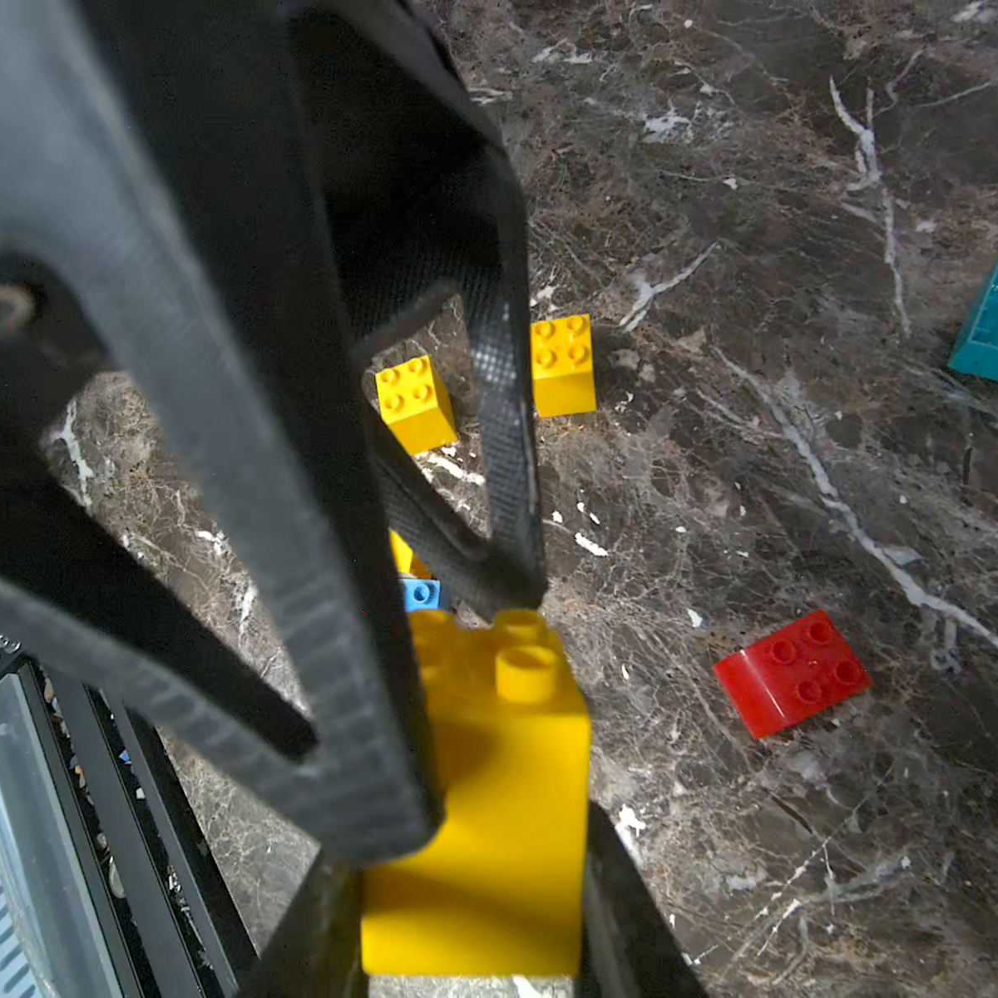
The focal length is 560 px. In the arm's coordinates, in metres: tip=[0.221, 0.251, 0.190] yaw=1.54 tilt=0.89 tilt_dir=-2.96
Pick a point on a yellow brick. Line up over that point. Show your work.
Yellow brick: at (501, 779)
Where the gripper would land: (465, 832)
Gap right in the image ≈ 0.011 m
Gap up in the image ≈ 0.007 m
Image right, in the arm's axes = (cos(yaw), sin(yaw)) = (cos(1.54), sin(1.54)) = (0.031, 1.000)
Image up, in the arm's axes = (-sin(yaw), cos(yaw)) = (-1.000, 0.031)
Move = gap right × image right + gap up × image up = 0.011 × (0.031, 1.000) + 0.007 × (-1.000, 0.031) = (-0.007, 0.011) m
New position = tip + move = (0.221, 0.251) + (-0.007, 0.011) = (0.214, 0.262) m
Length of the move = √((-0.007)² + 0.011²) = 0.013 m
Already lined up (within 0.02 m)? 0.013 < 0.02, so yes
